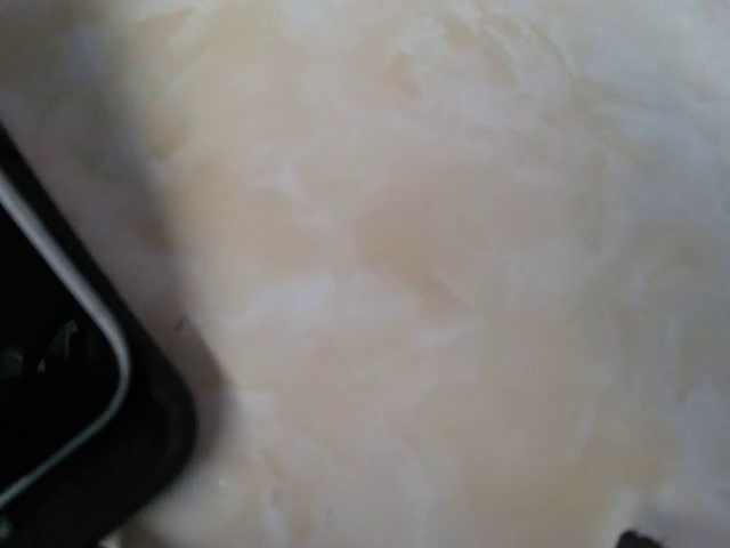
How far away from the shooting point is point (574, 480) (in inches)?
4.10

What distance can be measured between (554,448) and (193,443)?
0.222 ft

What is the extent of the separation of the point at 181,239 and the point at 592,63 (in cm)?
10.1

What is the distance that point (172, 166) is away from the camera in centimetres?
11.6

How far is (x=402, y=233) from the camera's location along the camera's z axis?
11.5 centimetres

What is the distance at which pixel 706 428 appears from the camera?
10.7 cm

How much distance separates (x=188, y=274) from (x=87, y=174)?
3.2 centimetres

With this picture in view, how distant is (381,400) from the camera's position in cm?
10.6

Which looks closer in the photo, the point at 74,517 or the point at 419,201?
the point at 74,517

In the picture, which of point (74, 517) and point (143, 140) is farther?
point (143, 140)

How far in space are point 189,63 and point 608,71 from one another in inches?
3.81

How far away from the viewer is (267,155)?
117 millimetres

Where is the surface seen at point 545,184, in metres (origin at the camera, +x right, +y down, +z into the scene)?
(0.039, -0.019, 0.119)

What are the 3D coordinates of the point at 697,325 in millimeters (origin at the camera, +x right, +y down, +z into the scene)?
(72, 11, 113)

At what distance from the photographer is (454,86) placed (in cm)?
12.4

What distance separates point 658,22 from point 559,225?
0.219 feet

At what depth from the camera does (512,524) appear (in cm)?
10.2

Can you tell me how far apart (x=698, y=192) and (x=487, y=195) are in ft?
0.17

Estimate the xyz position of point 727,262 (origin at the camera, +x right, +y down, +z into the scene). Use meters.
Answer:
(0.082, -0.003, 0.117)

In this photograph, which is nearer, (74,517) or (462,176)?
(74,517)

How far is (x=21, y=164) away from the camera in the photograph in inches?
4.48
